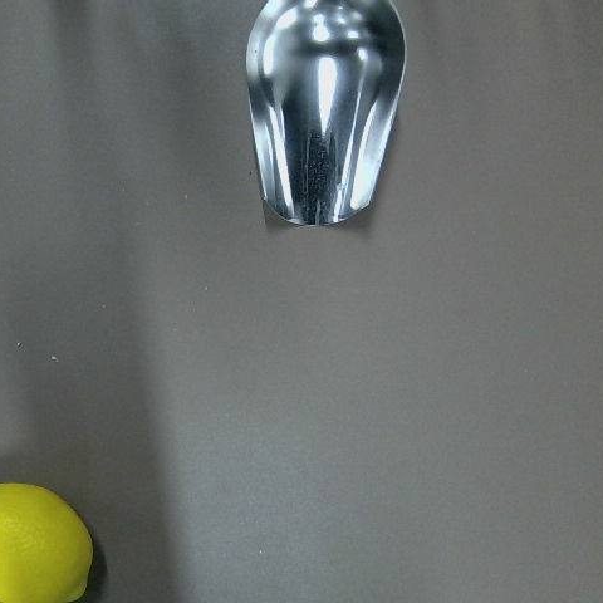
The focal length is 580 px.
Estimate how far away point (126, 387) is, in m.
0.400
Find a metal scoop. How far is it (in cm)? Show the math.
Location: (324, 62)
Edge pixels: (251, 112), (395, 112)
Apparent size = 395 - 251 = 144 px
Physical size ≈ 9.1 cm
Depth = focal length * physical size / apparent size = 580 * 9.1 / 144 = 36.7 cm
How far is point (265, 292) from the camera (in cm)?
39.5
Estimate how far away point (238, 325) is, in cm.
39.6
